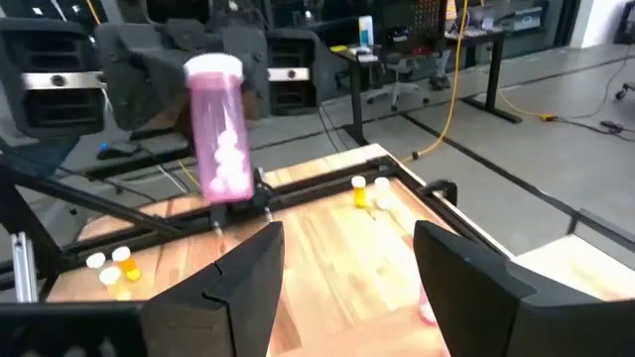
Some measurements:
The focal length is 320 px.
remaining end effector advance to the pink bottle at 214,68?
57mm.
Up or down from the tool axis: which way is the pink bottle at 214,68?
Up.
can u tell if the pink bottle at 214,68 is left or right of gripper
Left.
